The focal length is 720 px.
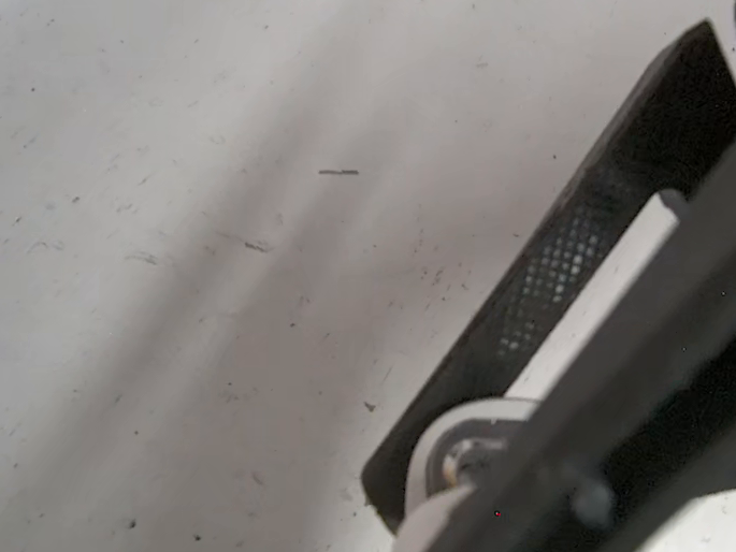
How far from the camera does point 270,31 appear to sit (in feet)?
0.889

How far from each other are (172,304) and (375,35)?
0.384ft

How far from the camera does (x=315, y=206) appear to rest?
24.2cm

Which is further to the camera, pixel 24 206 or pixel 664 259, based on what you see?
pixel 24 206

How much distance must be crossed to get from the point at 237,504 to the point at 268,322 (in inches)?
1.98

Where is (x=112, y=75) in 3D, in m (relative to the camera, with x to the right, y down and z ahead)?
(-0.078, -0.058, 0.258)

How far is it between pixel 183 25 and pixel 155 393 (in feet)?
0.402

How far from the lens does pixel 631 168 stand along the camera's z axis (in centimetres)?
10.0

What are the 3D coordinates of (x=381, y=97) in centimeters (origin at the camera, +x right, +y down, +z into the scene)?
(0.7, -5.7, 26.2)

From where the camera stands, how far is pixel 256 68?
0.865 feet

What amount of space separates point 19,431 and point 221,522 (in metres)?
0.057

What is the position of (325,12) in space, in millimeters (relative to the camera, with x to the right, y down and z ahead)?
(-12, -87, 276)

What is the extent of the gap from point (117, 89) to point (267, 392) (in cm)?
10.7

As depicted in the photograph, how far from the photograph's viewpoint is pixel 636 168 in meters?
0.100

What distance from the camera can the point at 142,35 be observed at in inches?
10.47

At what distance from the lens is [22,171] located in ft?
0.792

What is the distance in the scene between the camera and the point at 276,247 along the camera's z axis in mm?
234

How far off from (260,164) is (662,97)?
16.5 cm

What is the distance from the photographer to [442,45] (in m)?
0.274

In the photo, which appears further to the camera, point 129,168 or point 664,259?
point 129,168
